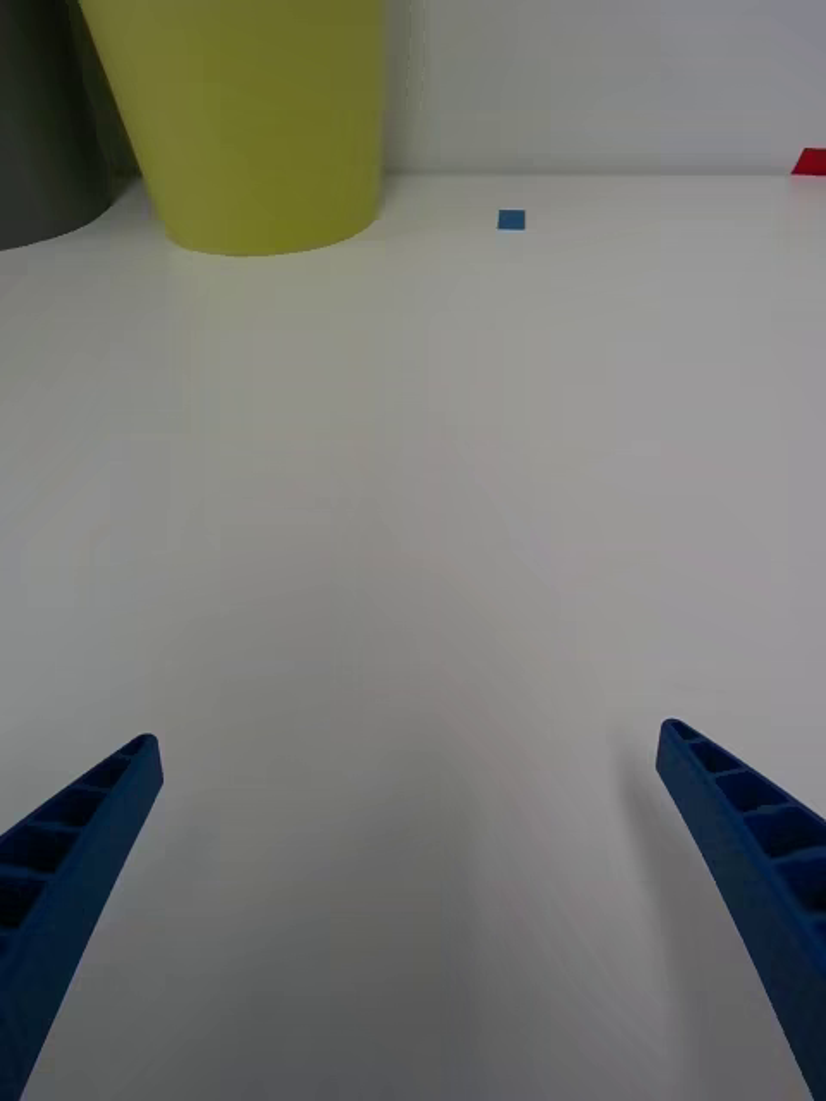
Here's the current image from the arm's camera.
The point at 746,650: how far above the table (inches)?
0.0 inches
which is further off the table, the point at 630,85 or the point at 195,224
the point at 630,85
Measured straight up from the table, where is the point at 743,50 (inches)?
3.2 inches
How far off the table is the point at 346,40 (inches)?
4.3 inches
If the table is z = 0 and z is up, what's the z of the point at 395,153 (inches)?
0.7 inches
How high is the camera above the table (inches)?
6.6 inches
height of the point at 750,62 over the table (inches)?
2.9 inches
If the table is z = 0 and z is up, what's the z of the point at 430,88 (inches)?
2.4 inches
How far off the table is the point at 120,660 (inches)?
0.0 inches
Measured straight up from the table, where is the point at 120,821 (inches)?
2.0 inches
